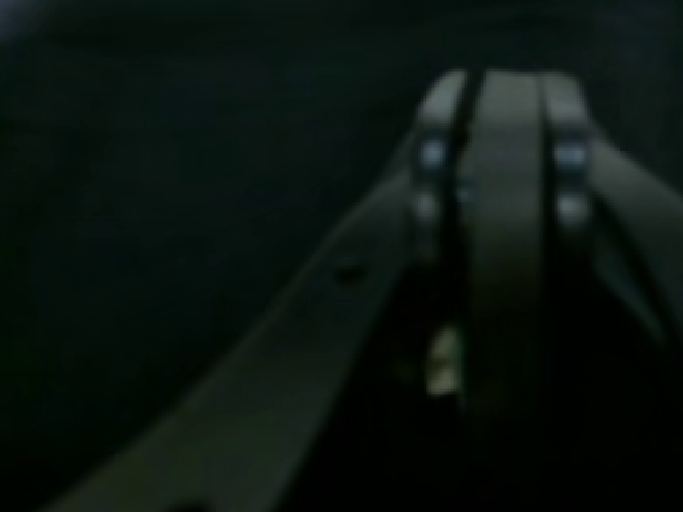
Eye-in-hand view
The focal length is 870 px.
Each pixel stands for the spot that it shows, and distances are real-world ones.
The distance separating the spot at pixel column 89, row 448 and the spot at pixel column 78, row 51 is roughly 8.9 cm.
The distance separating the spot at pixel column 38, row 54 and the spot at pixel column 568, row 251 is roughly 16.0 cm.
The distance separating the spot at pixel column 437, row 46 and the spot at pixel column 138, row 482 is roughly 13.3 cm.
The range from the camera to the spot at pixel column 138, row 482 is 6.6 cm.
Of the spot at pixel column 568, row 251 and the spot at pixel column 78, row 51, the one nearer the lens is the spot at pixel column 568, row 251.
